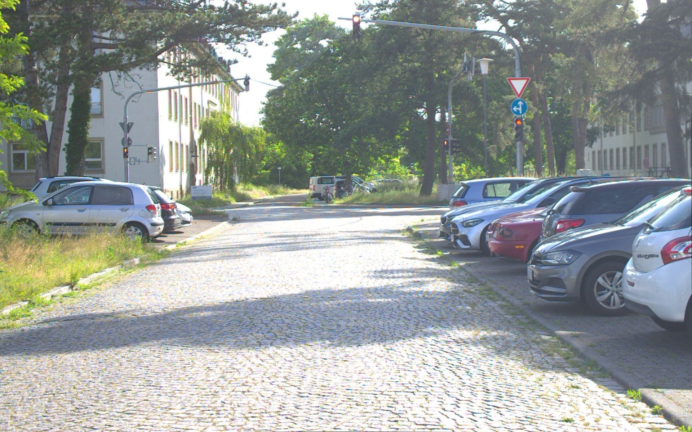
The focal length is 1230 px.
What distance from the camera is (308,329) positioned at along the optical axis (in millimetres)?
12298

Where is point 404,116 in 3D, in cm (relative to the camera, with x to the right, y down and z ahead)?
(345, -532, 6972)

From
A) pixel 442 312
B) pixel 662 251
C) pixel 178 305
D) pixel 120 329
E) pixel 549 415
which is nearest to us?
pixel 549 415

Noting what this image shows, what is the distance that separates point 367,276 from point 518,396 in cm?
1046

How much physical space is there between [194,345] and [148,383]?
2082mm

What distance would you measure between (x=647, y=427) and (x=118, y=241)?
1834cm

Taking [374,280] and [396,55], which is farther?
[396,55]

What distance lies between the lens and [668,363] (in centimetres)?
1043

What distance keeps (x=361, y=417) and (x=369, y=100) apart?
212ft

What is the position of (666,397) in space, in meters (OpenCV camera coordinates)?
(2.29, 1.31, 8.75)

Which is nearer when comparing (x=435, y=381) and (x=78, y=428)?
(x=78, y=428)

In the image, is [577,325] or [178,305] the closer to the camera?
[577,325]

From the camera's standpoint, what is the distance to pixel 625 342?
38.2 ft

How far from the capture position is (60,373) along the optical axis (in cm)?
983

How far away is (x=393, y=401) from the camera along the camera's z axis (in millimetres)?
8392

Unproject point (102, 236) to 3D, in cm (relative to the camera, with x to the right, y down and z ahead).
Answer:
(-501, 52, 2562)

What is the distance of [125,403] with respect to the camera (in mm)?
8321

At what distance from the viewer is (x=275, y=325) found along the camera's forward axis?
12.5 m

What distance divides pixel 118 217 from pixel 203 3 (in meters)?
22.1

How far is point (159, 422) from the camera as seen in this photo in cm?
765

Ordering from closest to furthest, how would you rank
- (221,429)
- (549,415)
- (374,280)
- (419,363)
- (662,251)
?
(221,429), (549,415), (419,363), (662,251), (374,280)

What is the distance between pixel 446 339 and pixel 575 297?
2.51 metres

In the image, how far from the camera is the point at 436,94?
70329mm
